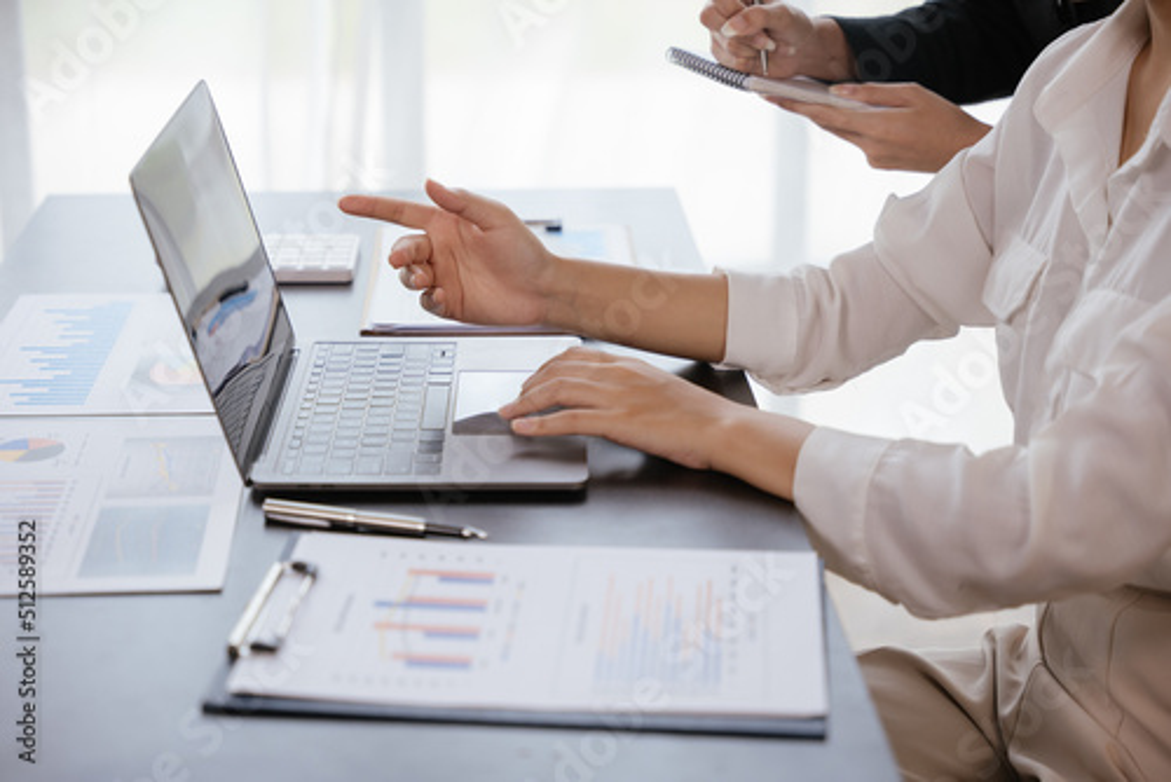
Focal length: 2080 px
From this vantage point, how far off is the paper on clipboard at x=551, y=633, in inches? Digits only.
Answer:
40.2
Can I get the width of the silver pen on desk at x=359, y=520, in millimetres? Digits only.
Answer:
10
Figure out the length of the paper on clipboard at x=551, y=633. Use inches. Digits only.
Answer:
10.8
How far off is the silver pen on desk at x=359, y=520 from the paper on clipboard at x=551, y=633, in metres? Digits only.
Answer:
0.146
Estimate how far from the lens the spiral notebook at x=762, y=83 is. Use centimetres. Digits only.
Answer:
149.3
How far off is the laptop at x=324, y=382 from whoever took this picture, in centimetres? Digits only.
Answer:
127.6
